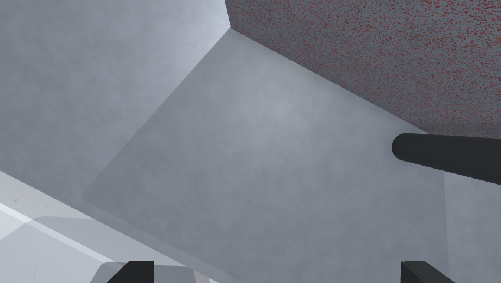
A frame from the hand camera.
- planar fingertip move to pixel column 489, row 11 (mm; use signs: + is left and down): [-252, -186]
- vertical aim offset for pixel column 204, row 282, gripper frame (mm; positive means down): 33
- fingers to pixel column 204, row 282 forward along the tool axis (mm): 51
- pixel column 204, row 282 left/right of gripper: left
